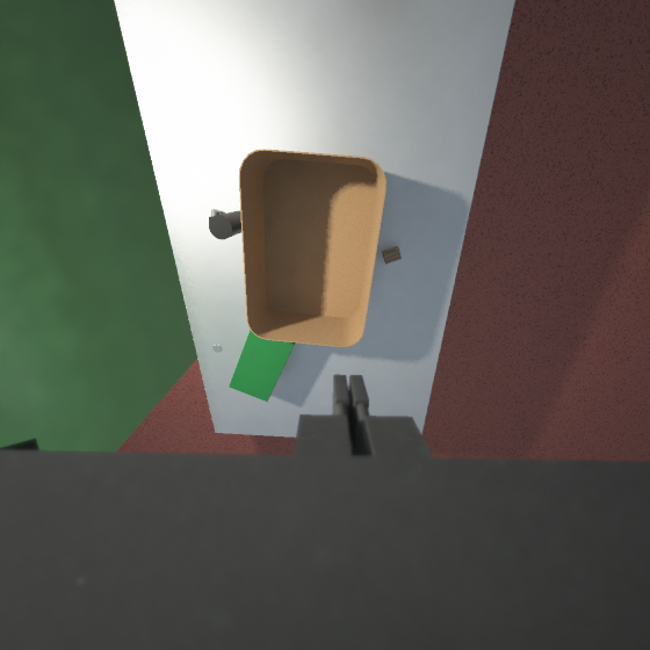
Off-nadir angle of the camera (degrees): 26°
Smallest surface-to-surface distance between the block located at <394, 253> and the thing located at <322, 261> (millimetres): 23 millimeters
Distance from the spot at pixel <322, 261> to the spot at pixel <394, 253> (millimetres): 132 millimeters
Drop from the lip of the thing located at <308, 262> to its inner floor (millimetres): 116 millimeters
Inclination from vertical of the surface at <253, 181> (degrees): 0°
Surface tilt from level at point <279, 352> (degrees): 0°
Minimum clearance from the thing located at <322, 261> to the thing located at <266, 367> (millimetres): 9 millimeters
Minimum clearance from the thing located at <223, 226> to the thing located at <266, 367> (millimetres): 155 millimeters
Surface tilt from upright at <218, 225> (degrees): 90°
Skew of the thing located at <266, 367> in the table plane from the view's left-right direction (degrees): 66°
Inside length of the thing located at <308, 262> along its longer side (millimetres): 273 millimeters
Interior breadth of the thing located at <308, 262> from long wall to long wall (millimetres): 191 millimeters
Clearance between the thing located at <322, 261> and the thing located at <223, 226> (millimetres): 25 millimeters
